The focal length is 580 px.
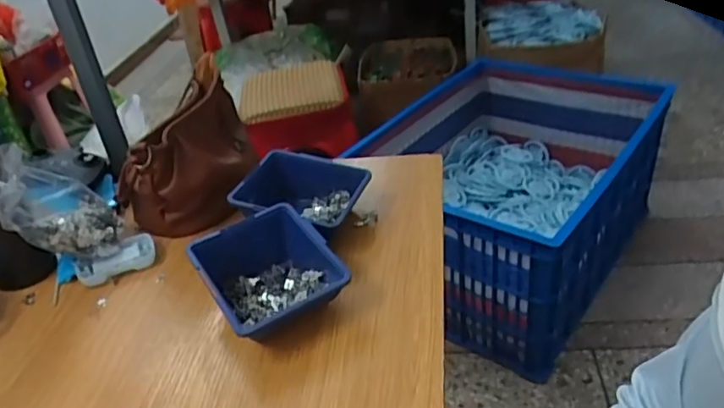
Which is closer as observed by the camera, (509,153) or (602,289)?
(602,289)

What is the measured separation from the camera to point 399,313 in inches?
22.24

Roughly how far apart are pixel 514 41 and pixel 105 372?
1640 mm

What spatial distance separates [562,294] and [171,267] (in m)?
0.858

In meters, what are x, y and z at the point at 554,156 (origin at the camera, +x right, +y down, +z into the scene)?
(0.595, -0.148, 1.783)

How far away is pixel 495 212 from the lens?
1544mm

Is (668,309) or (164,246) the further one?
(668,309)

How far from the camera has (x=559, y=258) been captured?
1111 mm

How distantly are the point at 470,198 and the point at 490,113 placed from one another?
34.3cm

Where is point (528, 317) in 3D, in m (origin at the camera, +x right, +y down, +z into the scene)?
(0.348, 0.238, 1.207)

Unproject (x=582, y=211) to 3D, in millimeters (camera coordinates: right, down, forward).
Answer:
(434, 14, 1136)

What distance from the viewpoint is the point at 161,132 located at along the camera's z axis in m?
0.660

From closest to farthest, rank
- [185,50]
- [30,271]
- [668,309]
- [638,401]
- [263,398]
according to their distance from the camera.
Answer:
[638,401] < [263,398] < [30,271] < [668,309] < [185,50]

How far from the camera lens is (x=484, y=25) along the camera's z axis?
77.21 inches

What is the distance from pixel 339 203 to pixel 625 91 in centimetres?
118.1

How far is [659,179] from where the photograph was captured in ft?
5.917

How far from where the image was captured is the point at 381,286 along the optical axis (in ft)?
1.966

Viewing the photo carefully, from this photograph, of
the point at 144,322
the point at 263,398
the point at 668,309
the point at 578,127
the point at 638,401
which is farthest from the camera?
the point at 578,127

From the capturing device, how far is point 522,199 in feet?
5.195

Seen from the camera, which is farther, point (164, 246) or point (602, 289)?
point (602, 289)

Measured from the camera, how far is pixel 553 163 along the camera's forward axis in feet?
5.712

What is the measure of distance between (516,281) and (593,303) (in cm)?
38.2

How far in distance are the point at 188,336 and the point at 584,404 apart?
97.0cm
